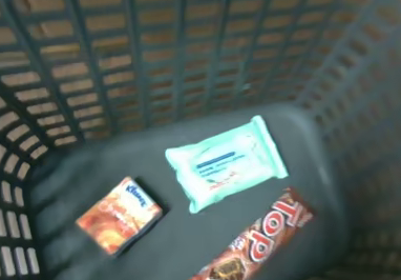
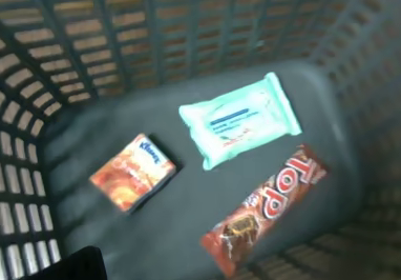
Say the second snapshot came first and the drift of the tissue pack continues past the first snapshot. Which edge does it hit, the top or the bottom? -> the bottom
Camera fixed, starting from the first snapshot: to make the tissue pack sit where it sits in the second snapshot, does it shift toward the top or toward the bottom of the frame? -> toward the top
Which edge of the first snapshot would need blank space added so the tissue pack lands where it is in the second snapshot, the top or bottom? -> bottom
